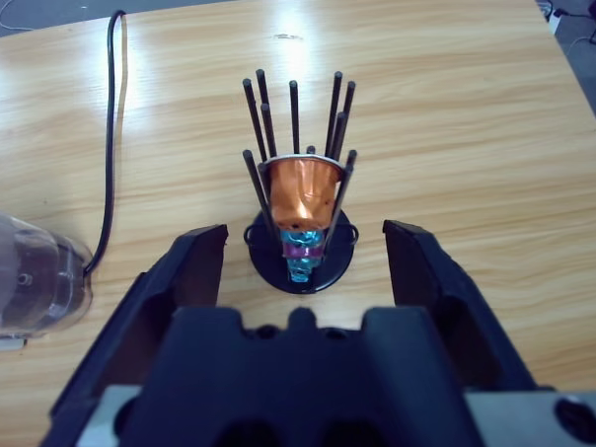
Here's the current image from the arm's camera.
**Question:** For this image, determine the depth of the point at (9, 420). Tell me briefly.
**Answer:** 254mm or so.

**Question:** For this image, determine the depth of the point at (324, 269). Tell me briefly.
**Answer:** 290mm or so.

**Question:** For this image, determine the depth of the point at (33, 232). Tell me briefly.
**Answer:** 241mm or so.

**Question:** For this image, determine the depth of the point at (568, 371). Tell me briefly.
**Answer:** 269mm or so.

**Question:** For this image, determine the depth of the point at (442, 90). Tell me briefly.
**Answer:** 374mm or so.

